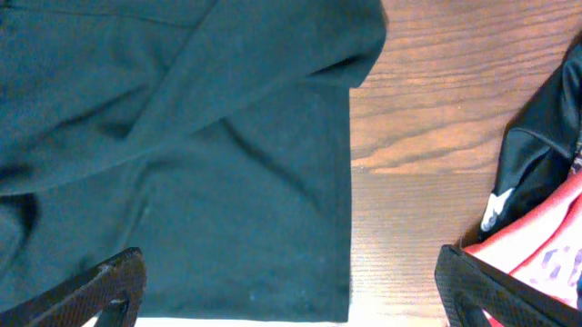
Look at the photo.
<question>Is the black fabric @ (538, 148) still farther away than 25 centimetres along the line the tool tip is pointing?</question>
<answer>No</answer>
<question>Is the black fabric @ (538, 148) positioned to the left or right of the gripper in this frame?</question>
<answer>Right</answer>
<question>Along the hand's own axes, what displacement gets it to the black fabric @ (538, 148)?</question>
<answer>Right: 21.8 centimetres; down: 2.4 centimetres; forward: 16.7 centimetres</answer>
